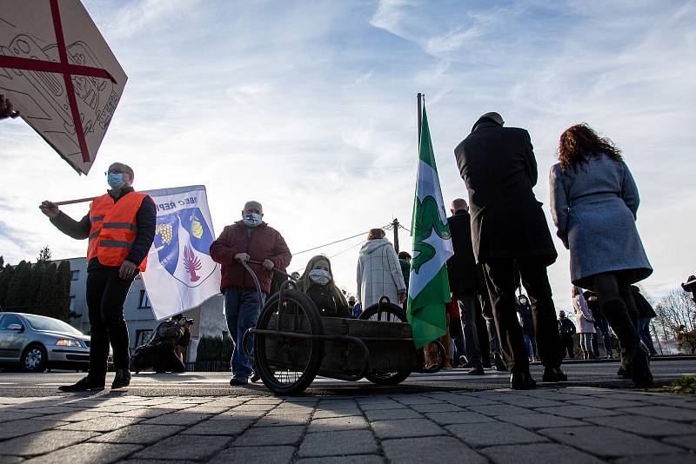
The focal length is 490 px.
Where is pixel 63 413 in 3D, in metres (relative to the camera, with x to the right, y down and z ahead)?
(-1.50, 0.96, 2.57)

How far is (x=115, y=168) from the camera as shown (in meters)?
4.93

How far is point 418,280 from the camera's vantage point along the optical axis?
4.26 meters

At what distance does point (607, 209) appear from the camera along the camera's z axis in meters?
3.49

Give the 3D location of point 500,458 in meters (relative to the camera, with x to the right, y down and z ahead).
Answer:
(0.42, 0.62, 1.33)

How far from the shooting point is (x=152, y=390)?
13.6 ft

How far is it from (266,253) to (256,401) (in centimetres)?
275

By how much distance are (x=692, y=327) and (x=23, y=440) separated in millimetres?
31058

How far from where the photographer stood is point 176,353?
10070 millimetres

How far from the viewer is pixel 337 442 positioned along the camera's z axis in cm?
169

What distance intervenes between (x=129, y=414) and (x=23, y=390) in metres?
2.71

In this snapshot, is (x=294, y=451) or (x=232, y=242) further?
(x=232, y=242)

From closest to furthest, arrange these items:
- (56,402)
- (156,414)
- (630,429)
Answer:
(630,429) → (156,414) → (56,402)

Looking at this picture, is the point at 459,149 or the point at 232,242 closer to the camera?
the point at 459,149

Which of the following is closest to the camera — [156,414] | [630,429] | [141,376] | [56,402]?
[630,429]

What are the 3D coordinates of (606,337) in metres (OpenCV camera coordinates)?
(6.44, 2.63, 12.09)

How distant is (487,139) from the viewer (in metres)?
3.77

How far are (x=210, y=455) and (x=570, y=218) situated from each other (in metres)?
3.04

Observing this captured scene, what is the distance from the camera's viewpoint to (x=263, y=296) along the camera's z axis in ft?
18.9

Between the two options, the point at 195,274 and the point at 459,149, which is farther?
the point at 195,274

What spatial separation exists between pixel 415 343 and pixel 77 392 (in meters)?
2.88

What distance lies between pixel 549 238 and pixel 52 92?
141 inches

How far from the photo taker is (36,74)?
120 inches
